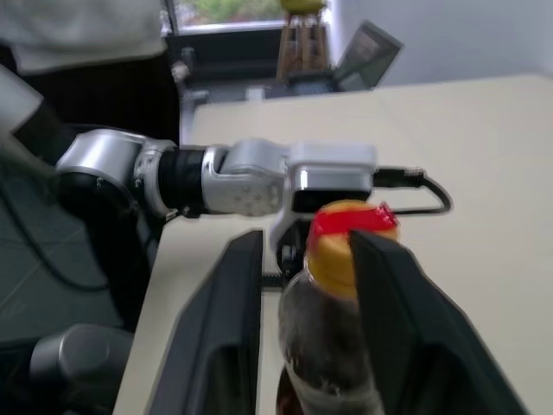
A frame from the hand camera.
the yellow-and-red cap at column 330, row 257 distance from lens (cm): 9.0
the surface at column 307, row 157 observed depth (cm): 21.6
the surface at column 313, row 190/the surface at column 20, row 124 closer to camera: surface at column 313, row 190
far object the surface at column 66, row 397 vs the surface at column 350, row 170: surface at column 66, row 397
